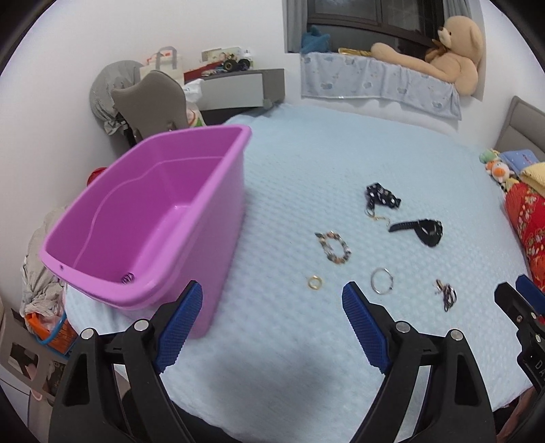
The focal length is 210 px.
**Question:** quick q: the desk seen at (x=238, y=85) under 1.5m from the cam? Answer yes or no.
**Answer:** yes

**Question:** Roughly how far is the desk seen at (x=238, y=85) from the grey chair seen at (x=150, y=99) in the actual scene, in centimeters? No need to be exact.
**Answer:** about 45cm

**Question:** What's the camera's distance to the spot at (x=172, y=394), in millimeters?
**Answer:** about 197mm

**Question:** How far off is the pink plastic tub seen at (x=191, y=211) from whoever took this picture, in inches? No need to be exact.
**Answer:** about 7in

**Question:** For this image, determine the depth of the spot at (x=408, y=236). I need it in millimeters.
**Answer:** about 388mm

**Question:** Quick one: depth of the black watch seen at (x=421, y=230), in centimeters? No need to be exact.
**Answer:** about 37cm

